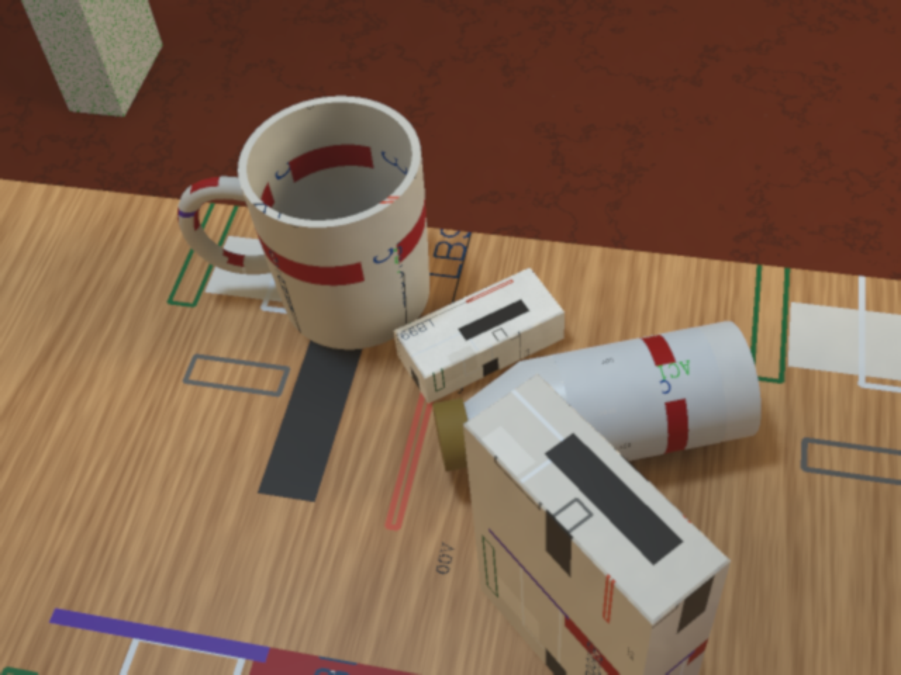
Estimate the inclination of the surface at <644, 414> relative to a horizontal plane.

~47°

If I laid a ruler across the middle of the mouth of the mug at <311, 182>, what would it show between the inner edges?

~3 inches

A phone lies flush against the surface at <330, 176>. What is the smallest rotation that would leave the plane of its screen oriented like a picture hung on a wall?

~2°

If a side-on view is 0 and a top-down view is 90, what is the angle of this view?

~53°

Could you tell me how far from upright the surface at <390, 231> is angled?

~1°

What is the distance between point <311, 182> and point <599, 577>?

~11 inches

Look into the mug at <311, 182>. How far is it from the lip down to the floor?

~3 inches

